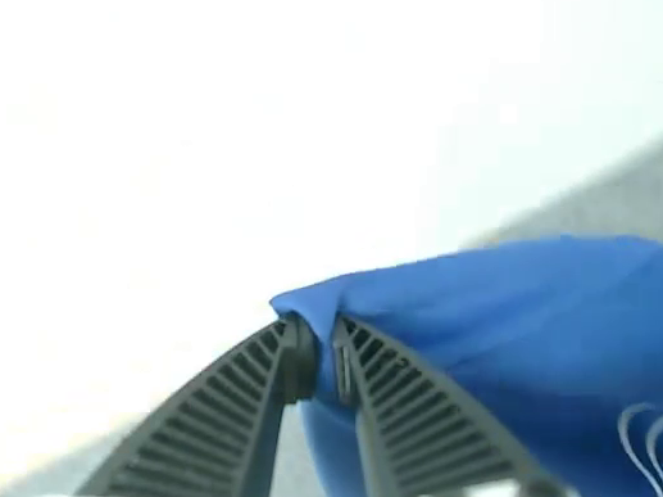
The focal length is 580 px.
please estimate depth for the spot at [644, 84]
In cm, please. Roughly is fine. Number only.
51
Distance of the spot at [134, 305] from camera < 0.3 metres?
No.
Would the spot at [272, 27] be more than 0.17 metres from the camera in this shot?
Yes.
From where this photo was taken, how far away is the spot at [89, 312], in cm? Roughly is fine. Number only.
53
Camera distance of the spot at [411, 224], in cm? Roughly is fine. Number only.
56
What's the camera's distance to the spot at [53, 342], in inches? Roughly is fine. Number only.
21
